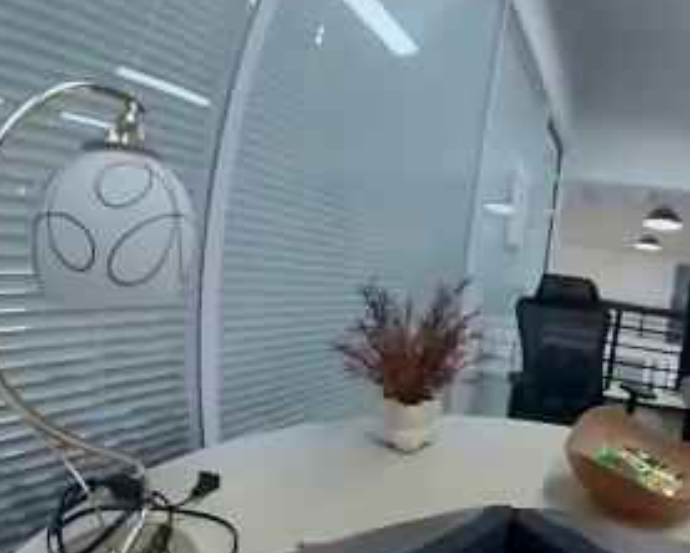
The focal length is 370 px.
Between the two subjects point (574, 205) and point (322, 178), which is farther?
point (574, 205)

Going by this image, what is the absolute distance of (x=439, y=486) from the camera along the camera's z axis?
44.8 centimetres

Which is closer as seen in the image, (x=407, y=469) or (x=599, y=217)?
(x=407, y=469)

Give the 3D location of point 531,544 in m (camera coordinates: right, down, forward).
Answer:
(0.043, 0.070, 0.074)

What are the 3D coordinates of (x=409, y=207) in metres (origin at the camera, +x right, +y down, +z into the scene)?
(0.184, -0.207, 1.132)

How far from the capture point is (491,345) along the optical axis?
1.950m

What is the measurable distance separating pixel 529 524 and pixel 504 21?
197.6 centimetres

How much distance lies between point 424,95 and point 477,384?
4.558 ft

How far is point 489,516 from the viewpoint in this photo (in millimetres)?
85

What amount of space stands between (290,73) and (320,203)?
0.873 ft

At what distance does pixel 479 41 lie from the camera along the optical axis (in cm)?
133.7

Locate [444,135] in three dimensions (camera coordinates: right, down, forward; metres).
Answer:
(0.308, -0.484, 1.233)

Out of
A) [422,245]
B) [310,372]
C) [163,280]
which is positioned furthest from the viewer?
[422,245]

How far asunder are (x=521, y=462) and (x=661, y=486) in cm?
21.9

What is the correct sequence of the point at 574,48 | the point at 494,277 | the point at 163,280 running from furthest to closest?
the point at 574,48 > the point at 494,277 > the point at 163,280

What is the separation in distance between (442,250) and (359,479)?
986mm

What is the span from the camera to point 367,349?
0.580m

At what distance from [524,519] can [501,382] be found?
7.981 feet

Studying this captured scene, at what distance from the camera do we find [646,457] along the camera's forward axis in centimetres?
39.0

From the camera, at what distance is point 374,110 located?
94.6cm

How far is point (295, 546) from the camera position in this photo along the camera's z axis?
35.0cm

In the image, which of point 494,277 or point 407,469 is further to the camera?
point 494,277

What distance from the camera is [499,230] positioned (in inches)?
71.17
